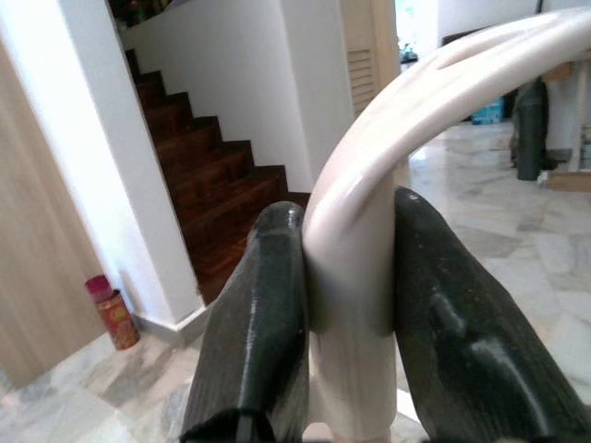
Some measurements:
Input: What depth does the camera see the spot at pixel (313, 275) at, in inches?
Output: roughly 2.9 inches
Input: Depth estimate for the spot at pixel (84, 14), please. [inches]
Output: roughly 40.4 inches
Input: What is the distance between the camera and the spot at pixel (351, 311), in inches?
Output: roughly 3.0 inches
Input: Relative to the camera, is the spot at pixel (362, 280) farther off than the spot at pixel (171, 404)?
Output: nope
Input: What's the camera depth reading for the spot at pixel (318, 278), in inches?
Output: roughly 2.9 inches
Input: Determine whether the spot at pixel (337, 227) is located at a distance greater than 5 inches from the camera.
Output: nope
